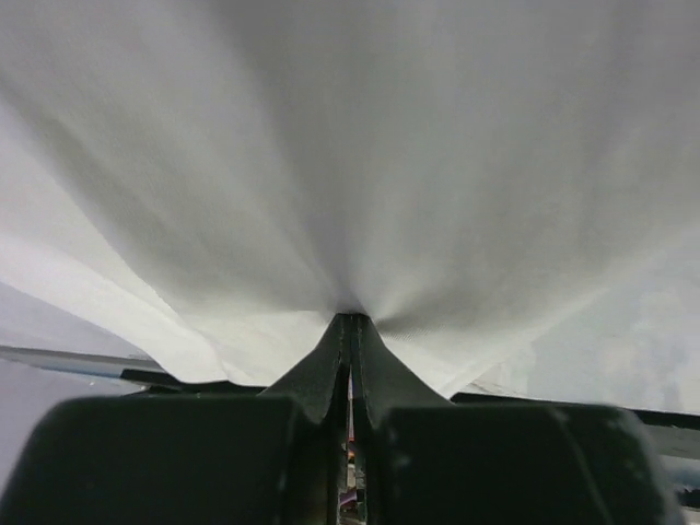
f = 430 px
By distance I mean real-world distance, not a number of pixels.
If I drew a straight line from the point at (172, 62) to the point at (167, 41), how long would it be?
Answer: ~0.6 cm
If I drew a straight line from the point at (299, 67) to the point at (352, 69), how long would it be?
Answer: ~1.2 cm
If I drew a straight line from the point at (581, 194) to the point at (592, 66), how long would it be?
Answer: ~3.9 cm
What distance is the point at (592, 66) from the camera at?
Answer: The camera is 9.2 cm from the point at (592, 66).
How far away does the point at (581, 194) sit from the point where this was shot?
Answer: Estimated at 12.0 cm.
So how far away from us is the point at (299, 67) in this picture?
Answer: I'd say 9.7 cm.
